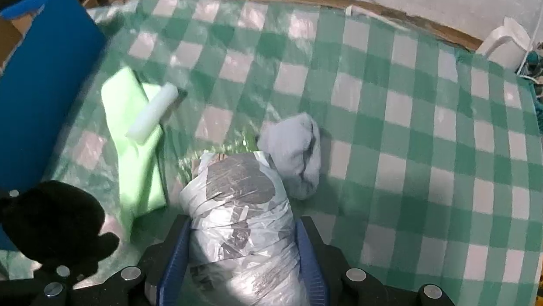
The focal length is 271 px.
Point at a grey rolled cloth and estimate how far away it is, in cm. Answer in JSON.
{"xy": [296, 153], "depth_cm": 19.4}
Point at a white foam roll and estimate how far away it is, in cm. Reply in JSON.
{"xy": [154, 113], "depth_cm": 25.1}
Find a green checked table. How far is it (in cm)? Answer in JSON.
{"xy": [407, 135], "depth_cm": 23.2}
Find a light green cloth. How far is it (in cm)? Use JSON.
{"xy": [132, 148], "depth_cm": 24.2}
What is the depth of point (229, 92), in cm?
26.6
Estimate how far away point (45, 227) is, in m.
0.113
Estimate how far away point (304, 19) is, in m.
0.264
